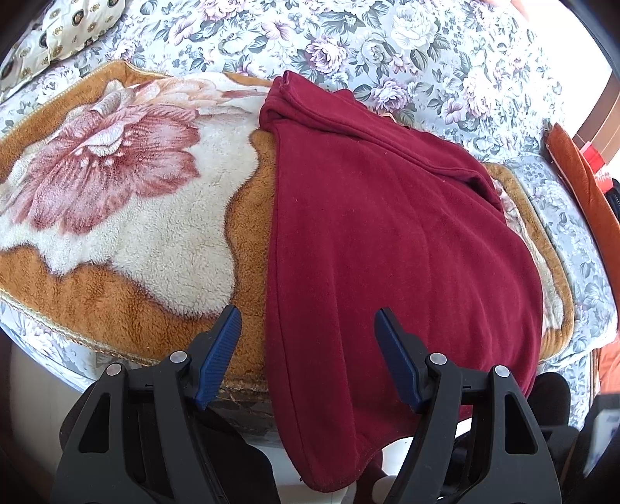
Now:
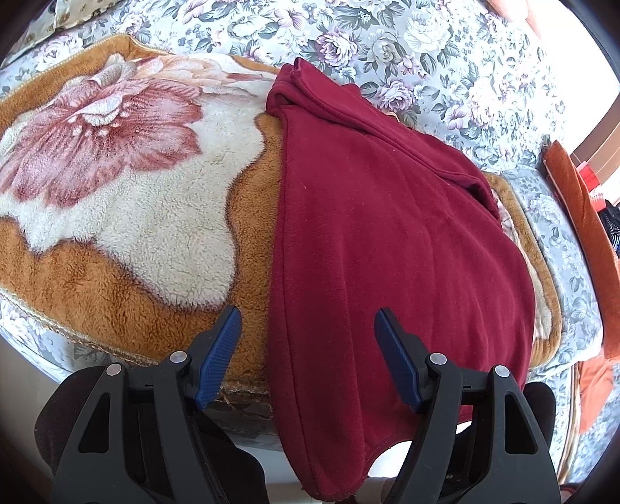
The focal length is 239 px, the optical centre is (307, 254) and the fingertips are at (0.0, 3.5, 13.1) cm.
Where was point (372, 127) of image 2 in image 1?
[364, 132]
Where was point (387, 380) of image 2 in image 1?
[384, 379]
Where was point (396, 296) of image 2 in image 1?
[390, 296]
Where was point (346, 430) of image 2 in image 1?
[338, 425]
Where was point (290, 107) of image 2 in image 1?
[282, 121]
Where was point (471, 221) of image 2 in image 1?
[470, 216]
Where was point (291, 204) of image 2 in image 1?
[282, 217]
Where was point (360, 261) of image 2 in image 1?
[352, 265]
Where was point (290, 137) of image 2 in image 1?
[282, 151]
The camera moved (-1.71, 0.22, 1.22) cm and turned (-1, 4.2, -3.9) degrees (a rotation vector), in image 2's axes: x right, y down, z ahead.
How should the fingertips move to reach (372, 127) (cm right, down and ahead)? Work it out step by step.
In image 1: (364, 132)
Lens distortion: significant, but it mostly cancels in the depth
With the camera's turn undone = (364, 132) rotated by (1, -4.2, 3.9) degrees = (354, 132)
Disparity in x = 354 − 372 = -18 px
Pixels from centre = 354 − 307 = 47 px
Depth = (focal length × move right − pixels from centre × move ahead) ÷ disparity = (239 × (-1.71) − 47 × 1.22) ÷ (-18) = (-408.69 − 57.34) ÷ (-18) = -466.03 ÷ (-18) = 25.9 cm
Right of the camera ≈ 8.1 cm
Down from the camera ≈ -15.7 cm
From the fingertips = (right, down, depth) − fingertips = (8.1, -15.7, 25.9) − (0.0, 3.5, 13.1) = (8.1, -19.2, 12.8) cm
Between the fingers? no
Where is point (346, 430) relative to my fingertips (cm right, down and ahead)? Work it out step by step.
In image 1: (338, 425)
Lens distortion: too large to triangulate
Depth ≈ 9.9 cm
Right of the camera ≈ 2.0 cm
Down from the camera ≈ 9.2 cm
From the fingertips = (right, down, depth) − fingertips = (2.0, 9.2, 9.9) − (0.0, 3.5, 13.1) = (2.0, 5.7, -3.2) cm
Between the fingers? no
